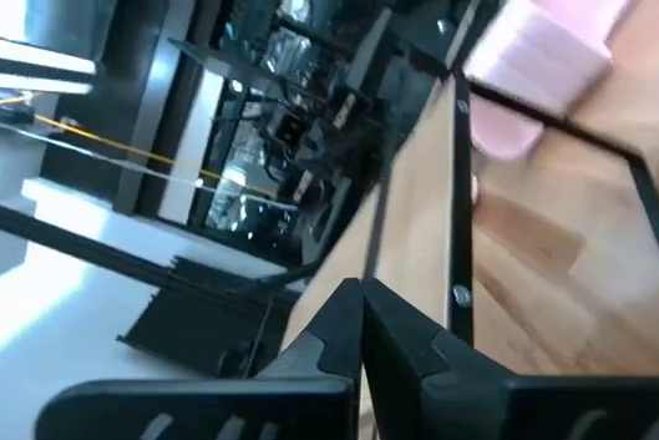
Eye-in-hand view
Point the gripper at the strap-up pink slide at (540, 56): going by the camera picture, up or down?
Up
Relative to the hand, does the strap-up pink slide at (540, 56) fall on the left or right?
Right
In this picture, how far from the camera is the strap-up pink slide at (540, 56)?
0.346 m
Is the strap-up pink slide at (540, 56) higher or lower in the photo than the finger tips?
Higher
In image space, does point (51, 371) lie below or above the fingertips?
Below
